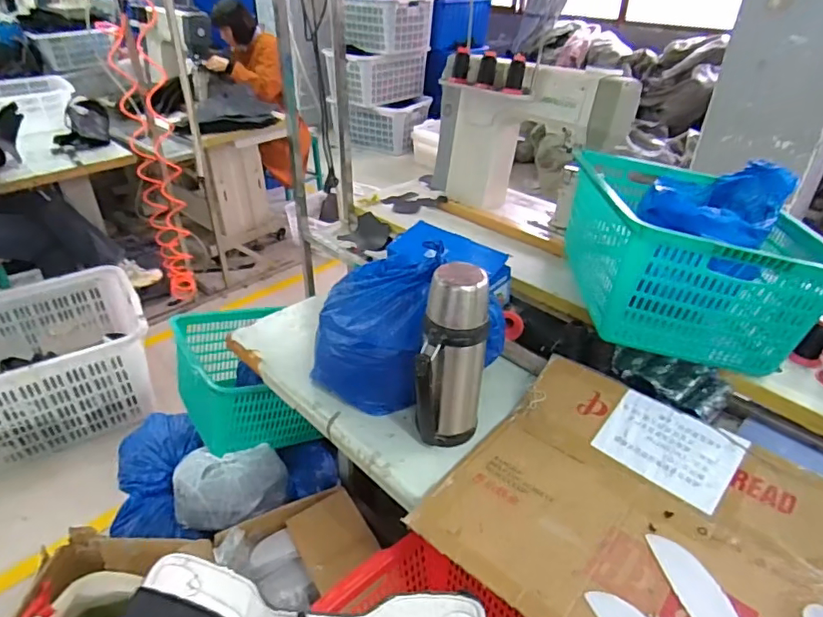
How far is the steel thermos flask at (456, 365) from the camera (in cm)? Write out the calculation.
Edges: (463, 262), (440, 447)
Physical size: about 31.4 cm
Size in pixels = sqrt((463 - 440)^2 + (447 - 262)^2) = 186 px
Focal length: about 540 px
Distance = focal length * physical size / size in pixels = 540 * 31.4 / 186 = 91.2 cm
